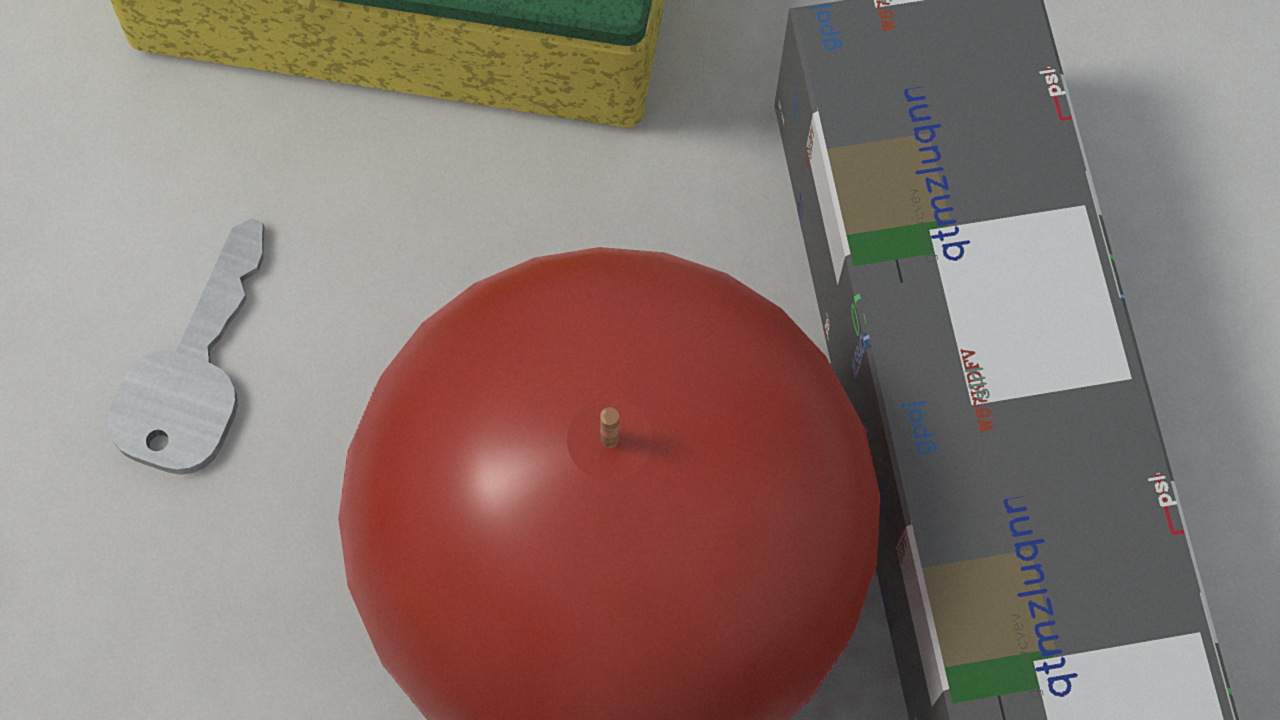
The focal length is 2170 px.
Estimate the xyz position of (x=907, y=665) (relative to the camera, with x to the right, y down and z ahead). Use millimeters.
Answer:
(44, 51, 358)

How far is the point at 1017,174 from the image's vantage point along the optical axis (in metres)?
0.360

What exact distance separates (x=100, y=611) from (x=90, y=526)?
15mm

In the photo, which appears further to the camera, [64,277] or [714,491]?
[64,277]

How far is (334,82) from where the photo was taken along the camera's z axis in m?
0.407

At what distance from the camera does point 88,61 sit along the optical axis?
0.408 metres

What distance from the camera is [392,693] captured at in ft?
1.204

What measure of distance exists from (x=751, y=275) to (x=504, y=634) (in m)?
0.113

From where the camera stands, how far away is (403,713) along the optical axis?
36.6 centimetres

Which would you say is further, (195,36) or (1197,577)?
(195,36)

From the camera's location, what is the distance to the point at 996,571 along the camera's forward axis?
1.103 feet

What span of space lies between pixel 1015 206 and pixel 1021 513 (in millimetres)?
53

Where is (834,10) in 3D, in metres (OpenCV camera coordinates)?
(0.033, -0.060, 0.370)

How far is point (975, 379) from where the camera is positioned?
1.139ft

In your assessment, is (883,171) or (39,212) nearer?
(883,171)

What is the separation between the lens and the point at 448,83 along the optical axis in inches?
15.63

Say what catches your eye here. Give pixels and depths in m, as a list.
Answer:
- key (187, 374): 0.383 m

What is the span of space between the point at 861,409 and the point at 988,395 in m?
0.025
